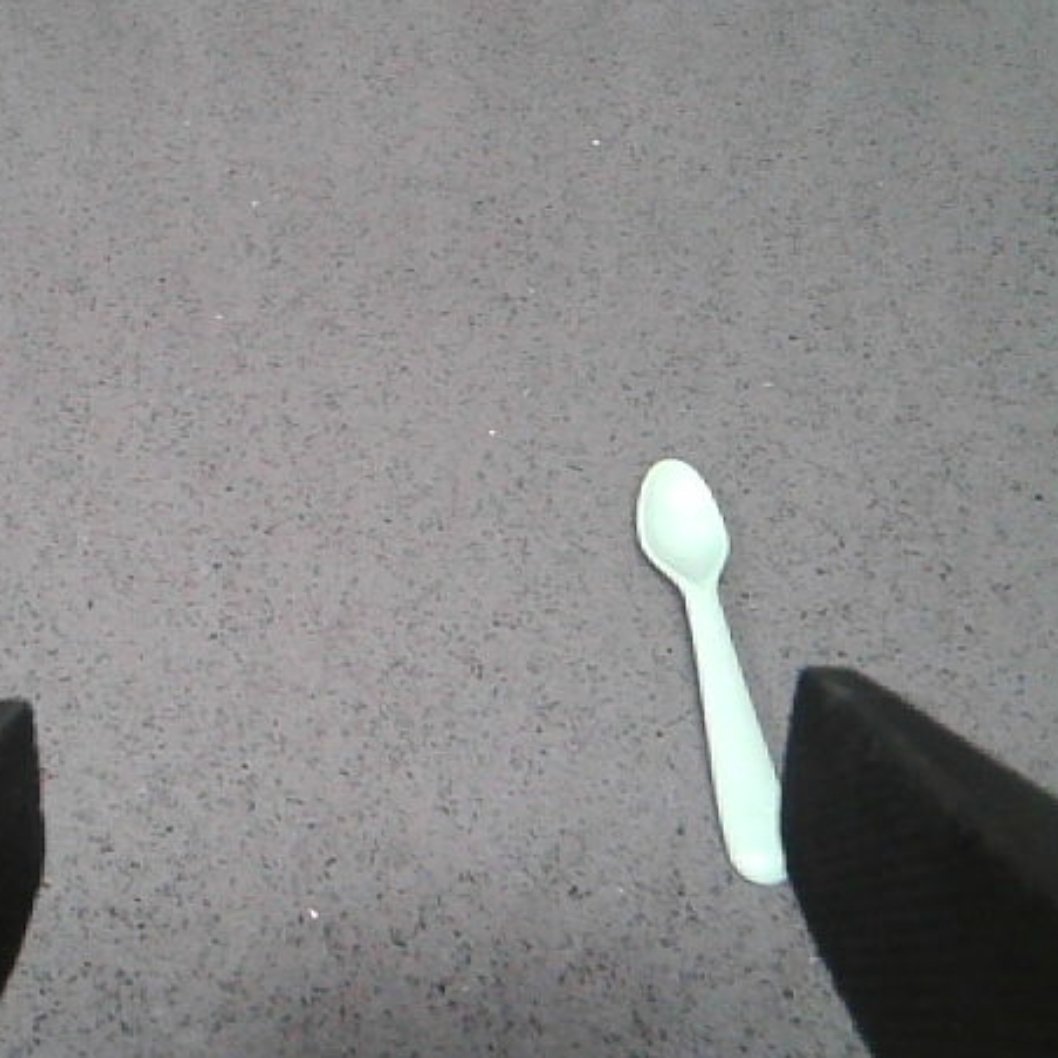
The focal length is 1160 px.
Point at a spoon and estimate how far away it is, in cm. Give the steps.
Position in the image: (679, 523)
Endpoints: (662, 463), (780, 882)
Span in the image = sqrt((780 - 662)^2 + (882 - 463)^2) = 435 px
Actual span ≈ 15.5 cm
Distance from the camera = focal length * actual span / span in the image = 1160 * 15.5 / 435 = 41.3 cm
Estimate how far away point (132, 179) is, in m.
0.56
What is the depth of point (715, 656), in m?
0.40
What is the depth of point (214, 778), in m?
0.39
